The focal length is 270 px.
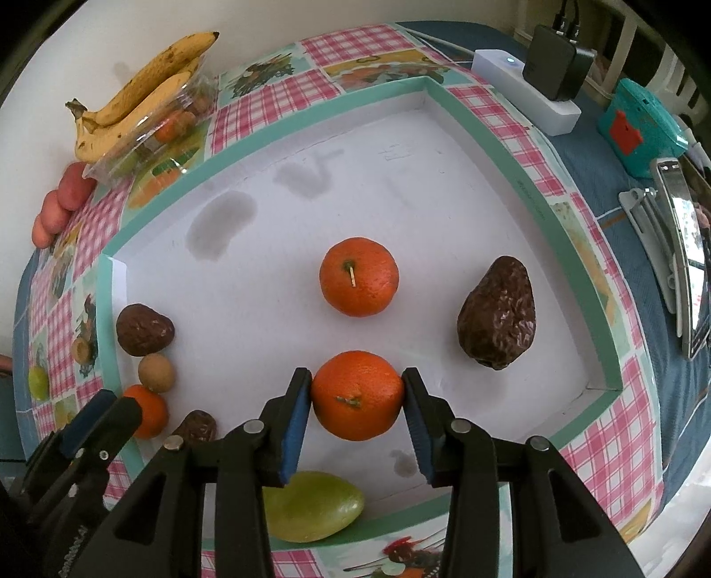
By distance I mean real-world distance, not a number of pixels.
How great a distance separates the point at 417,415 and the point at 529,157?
18.3cm

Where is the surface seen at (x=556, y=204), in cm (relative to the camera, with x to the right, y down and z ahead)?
(13.2, -6.6, 13.3)

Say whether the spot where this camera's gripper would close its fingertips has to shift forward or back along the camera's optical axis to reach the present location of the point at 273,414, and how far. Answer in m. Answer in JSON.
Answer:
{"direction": "back", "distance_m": 0.047}

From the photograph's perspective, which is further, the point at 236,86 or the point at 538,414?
the point at 236,86

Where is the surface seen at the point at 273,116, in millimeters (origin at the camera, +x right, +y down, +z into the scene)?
(-65, -154, 176)

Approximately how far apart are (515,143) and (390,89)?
3.74 inches

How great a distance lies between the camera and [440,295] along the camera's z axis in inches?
5.08

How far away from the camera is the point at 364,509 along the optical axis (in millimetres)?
109

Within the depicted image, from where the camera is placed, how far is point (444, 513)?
8.3 centimetres

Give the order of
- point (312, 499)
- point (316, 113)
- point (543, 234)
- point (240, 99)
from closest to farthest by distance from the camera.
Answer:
point (312, 499) < point (543, 234) < point (316, 113) < point (240, 99)

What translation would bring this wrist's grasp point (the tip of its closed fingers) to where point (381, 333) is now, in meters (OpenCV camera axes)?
(0.012, -0.023, 0.000)

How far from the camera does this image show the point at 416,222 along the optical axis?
0.139m

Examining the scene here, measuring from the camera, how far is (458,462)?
0.210 ft

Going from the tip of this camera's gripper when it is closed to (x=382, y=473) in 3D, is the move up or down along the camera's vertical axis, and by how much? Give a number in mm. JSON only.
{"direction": "down", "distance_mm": 46}

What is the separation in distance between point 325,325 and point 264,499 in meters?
0.089

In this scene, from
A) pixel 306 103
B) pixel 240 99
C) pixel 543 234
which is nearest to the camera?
pixel 543 234

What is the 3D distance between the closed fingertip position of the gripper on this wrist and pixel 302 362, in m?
0.028

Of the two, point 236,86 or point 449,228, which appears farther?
point 236,86

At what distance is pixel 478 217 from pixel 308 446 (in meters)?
0.151

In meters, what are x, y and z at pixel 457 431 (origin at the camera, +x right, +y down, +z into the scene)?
(0.031, 0.038, 0.071)

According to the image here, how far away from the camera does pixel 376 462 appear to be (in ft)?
0.383

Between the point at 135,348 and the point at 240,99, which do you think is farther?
the point at 240,99

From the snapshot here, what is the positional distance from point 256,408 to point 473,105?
0.832ft

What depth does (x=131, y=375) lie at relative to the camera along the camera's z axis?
5.66 inches

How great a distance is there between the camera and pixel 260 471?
0.199 feet

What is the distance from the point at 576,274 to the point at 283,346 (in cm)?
15.3

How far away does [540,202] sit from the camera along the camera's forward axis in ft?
0.352
